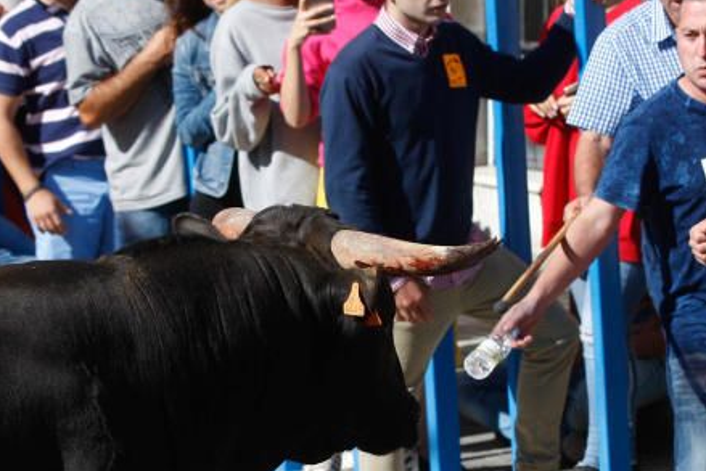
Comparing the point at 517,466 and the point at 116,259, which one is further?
the point at 517,466

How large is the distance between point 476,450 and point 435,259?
780 cm

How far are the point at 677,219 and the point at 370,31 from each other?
60.3 inches

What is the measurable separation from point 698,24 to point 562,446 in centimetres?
413

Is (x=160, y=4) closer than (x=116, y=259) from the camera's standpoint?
No

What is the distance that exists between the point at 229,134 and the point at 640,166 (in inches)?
108

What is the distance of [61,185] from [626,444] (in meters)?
3.17

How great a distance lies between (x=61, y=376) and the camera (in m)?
7.52

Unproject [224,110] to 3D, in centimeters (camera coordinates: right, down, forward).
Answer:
(-44, -43, 1323)

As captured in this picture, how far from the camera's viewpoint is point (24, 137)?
596 inches

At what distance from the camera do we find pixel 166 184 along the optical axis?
1435cm

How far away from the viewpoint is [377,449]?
8539mm

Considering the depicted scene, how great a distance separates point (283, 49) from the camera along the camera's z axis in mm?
13205

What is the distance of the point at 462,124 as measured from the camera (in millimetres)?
12220

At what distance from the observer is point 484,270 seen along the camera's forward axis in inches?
489

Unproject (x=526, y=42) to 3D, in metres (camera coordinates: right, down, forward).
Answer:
(1.02, -1.14, 22.73)

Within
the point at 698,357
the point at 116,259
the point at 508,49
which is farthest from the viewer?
the point at 508,49

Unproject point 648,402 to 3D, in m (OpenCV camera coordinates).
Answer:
(1.12, 0.64, 14.63)

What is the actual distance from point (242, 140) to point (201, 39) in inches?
27.6

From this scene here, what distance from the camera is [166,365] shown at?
25.4 ft

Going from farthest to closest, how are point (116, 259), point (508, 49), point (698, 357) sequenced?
1. point (508, 49)
2. point (698, 357)
3. point (116, 259)

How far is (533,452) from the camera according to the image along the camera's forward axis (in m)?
12.9

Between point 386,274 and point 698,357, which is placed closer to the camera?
point 386,274
